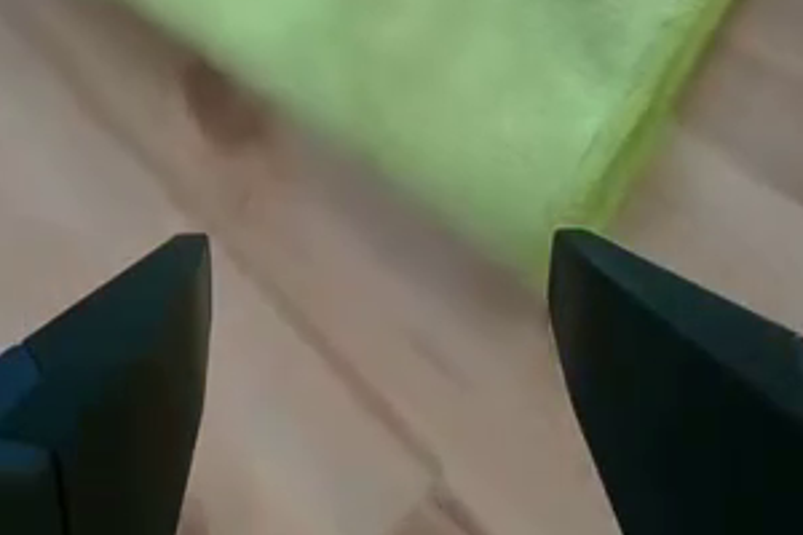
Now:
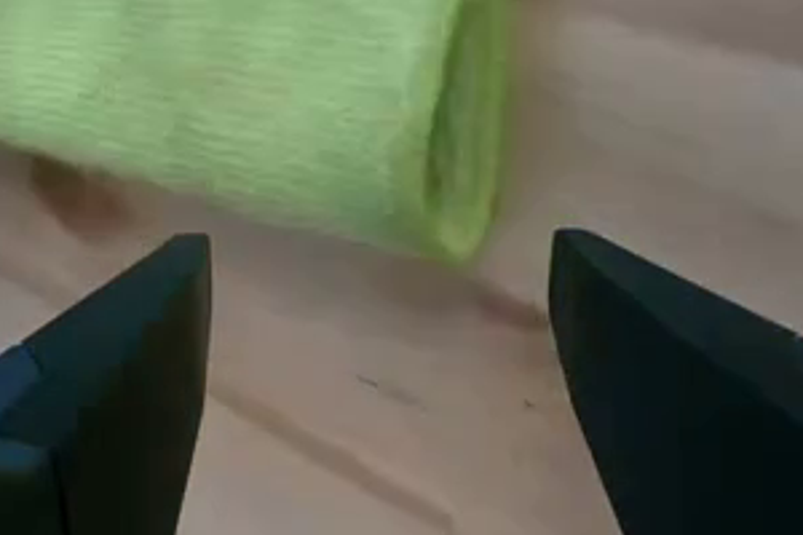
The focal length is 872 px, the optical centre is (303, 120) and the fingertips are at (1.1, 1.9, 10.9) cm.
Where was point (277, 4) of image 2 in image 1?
[485, 41]
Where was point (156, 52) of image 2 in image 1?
[361, 31]
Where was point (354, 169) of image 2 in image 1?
[512, 197]
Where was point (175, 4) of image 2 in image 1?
[393, 0]
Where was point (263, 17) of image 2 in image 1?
[470, 46]
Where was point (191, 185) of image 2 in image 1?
[352, 147]
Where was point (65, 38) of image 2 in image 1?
out of view
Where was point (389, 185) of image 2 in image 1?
[537, 220]
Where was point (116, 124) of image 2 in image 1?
[299, 71]
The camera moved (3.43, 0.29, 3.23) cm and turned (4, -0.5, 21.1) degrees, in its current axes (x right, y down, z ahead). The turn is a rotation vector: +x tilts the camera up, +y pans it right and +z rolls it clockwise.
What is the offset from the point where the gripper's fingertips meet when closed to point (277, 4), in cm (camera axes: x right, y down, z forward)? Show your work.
Match in image 1: (485, 41)
Lens distortion: small
With the camera's turn undone = (485, 41) rotated by (-4, 0.5, -21.1) degrees = (462, 39)
Parallax in x = 462 - 277 = 185 px
Pixels from centre = 462 - 303 = 159 px
Depth = (focal length × move right - pixels from centre × move ahead) / parallax = (872 × 3.43 - 159 × 3.23) / 185 = (2990.96 - 513.57) / 185 = 2477.39 / 185 = 13.4 cm
Right of the camera = (x - centre x) × depth / focal length = (277 - 303) × 13.4 / 872 = -0.4 cm
Down from the camera = (y - centre y) × depth / focal length = (4 - 120) × 13.4 / 872 = -1.8 cm
Offset = (right, down, depth) - fingertips = (-0.4, -1.8, 13.4) - (1.1, 1.9, 10.9) = (-1.5, -3.7, 2.5) cm
Would the fingertips close on that exact spot? no
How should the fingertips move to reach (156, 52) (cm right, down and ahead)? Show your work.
Match in image 1: (361, 31)
Lens distortion: small
With the camera's turn undone = (361, 31) rotated by (-4, 0.5, -21.1) degrees = (343, 75)
Parallax in x = 343 - 156 = 187 px
Pixels from centre = 343 - 303 = 40 px
Depth = (focal length × move right - pixels from centre × move ahead) / parallax = (872 × 3.43 - 40 × 3.23) / 187 = (2990.96 - 129.2) / 187 = 2861.76 / 187 = 15.3 cm
Right of the camera = (x - centre x) × depth / focal length = (156 - 303) × 15.3 / 872 = -2.6 cm
Down from the camera = (y - centre y) × depth / focal length = (52 - 120) × 15.3 / 872 = -1.2 cm
Offset = (right, down, depth) - fingertips = (-2.6, -1.2, 15.3) - (1.1, 1.9, 10.9) = (-3.7, -3.1, 4.4) cm
Would the fingertips close on that exact spot? no
